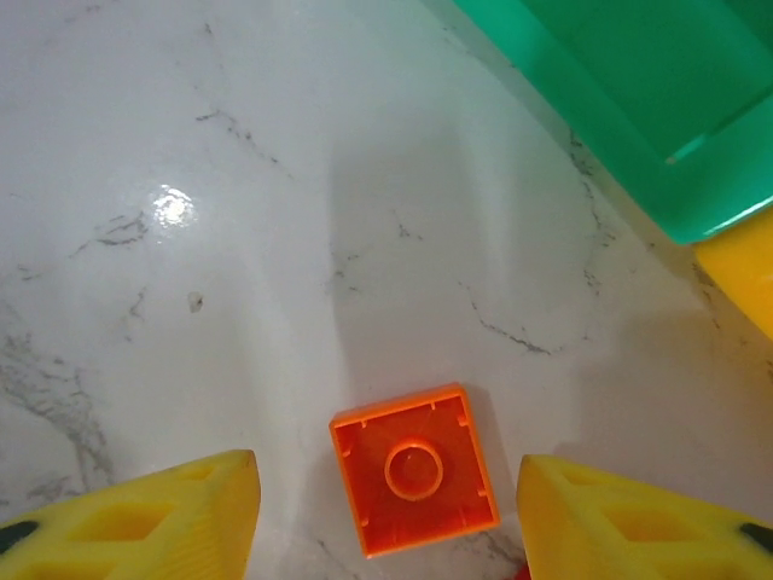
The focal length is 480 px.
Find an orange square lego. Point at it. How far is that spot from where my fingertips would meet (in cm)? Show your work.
Where the fingertips would meet: at (389, 477), depth ≈ 9.3 cm
Orange square lego: at (412, 464), depth ≈ 10.9 cm
Ahead = object depth - fingertip depth = 10.9 - 9.3 = 1.6 cm
Right of the fingertips ≈ 0.5 cm
Down from the fingertips ≈ 0.3 cm
Distance = √(ahead² + right² + down²) = √(1.6² + 0.5² + 0.3²) = 1.7 cm
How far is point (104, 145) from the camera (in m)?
0.123
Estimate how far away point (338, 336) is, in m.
0.120
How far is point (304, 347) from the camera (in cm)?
12.0
